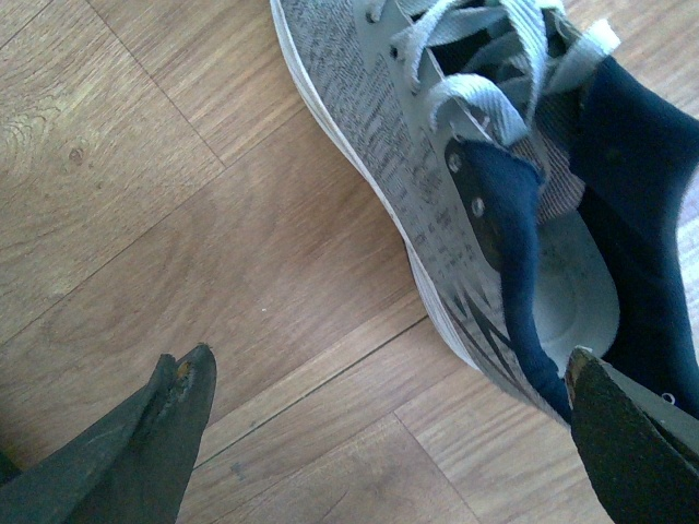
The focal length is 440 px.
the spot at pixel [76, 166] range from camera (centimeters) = 21.5
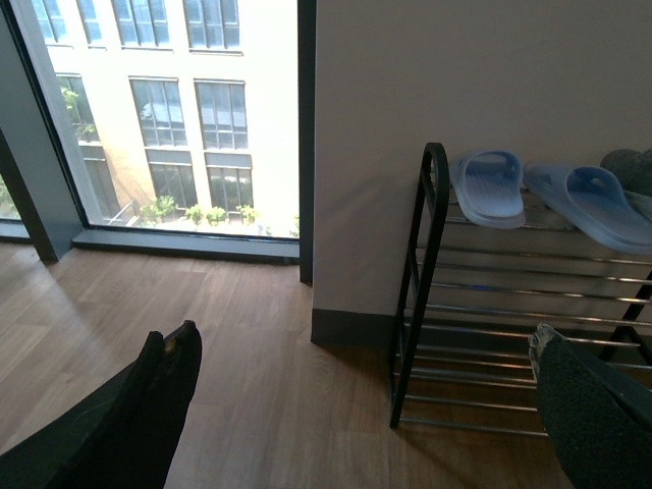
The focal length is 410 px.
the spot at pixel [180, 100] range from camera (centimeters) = 116.5
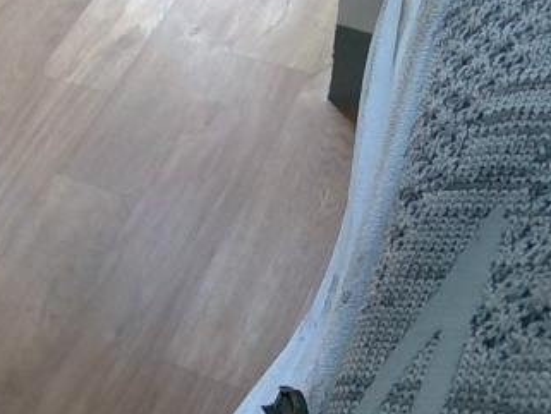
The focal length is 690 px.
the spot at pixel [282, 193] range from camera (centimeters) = 69.8
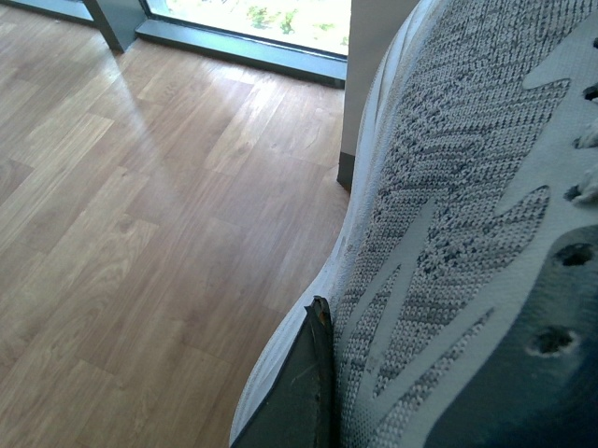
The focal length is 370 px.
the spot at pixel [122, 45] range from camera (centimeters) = 118.0
